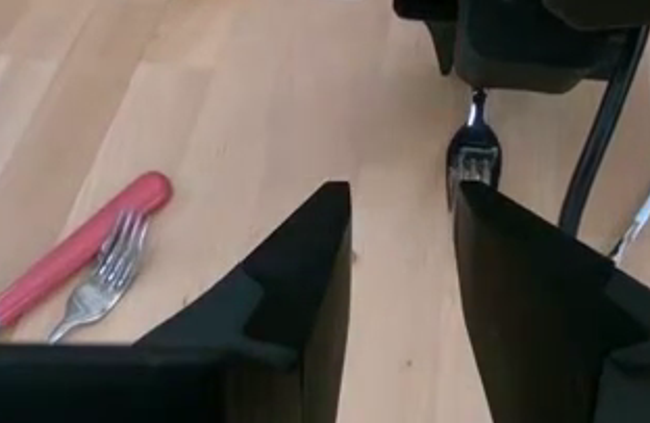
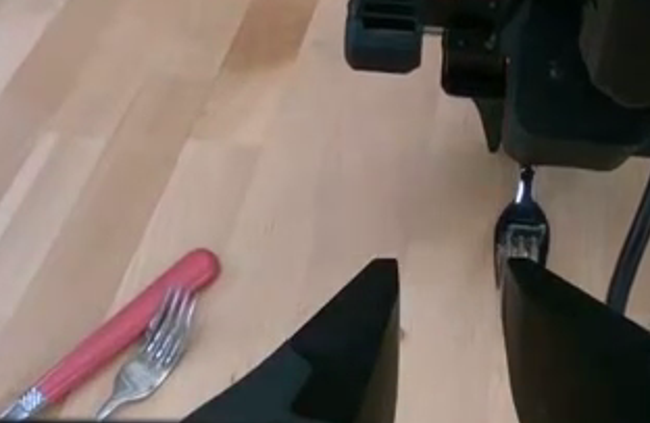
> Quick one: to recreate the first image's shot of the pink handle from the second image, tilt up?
no
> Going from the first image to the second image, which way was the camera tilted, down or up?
up
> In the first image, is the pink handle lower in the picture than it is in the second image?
no
